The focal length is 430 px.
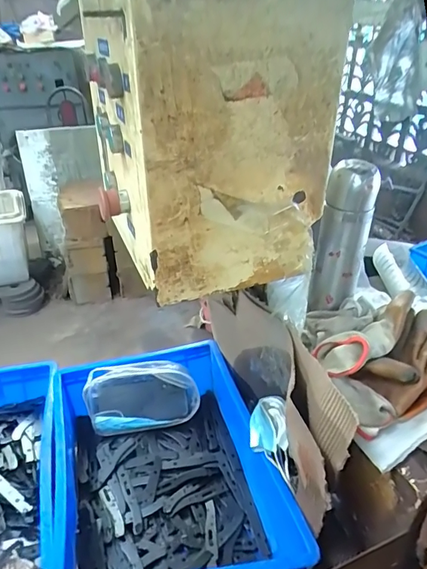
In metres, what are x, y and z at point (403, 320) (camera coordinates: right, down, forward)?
(0.246, 0.046, 0.558)

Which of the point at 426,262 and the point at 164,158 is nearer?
the point at 164,158

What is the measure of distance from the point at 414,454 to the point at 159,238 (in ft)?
1.155

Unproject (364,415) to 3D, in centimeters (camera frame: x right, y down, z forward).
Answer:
(16.7, 14.6, 47.8)

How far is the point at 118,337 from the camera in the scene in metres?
2.312

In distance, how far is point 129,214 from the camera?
0.521 meters

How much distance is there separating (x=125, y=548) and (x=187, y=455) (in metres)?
0.179

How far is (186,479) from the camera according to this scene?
700 mm

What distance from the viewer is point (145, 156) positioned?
38.7cm

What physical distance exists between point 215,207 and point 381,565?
38.3cm

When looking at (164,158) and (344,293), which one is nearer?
(164,158)

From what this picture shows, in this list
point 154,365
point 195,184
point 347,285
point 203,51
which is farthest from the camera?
point 154,365

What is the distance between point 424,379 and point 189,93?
409 mm

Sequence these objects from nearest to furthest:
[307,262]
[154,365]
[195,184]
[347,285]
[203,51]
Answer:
[203,51], [195,184], [307,262], [347,285], [154,365]

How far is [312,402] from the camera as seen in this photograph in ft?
1.617

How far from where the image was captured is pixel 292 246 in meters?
0.497

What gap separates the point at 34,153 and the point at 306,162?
2.442 m

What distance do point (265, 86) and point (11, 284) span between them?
83.48 inches

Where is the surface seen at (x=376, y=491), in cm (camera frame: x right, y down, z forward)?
(19.4, 24.5, 51.2)

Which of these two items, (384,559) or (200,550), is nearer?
(384,559)

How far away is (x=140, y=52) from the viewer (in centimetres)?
35.5

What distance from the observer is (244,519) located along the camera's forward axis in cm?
66.0

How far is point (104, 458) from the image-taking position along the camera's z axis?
2.371 ft
